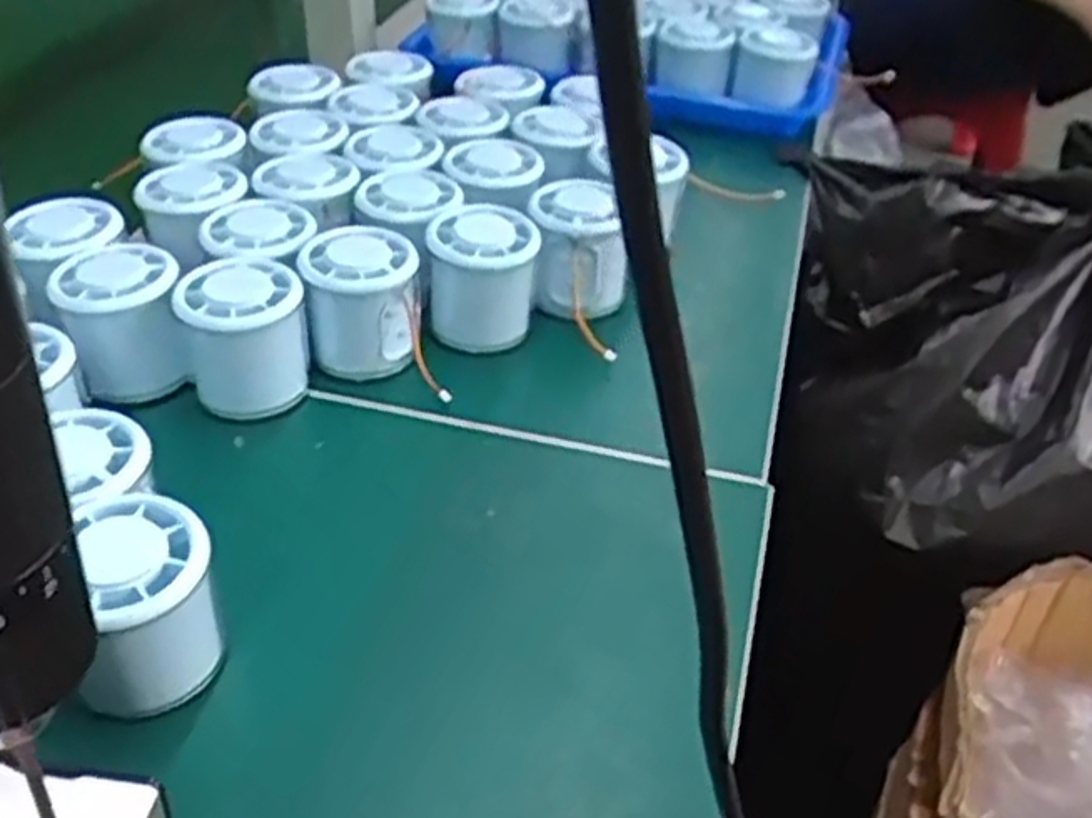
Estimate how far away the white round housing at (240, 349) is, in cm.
50.0
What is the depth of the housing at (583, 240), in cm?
57.0
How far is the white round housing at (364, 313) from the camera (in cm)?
52.6
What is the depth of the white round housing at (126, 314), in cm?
50.1
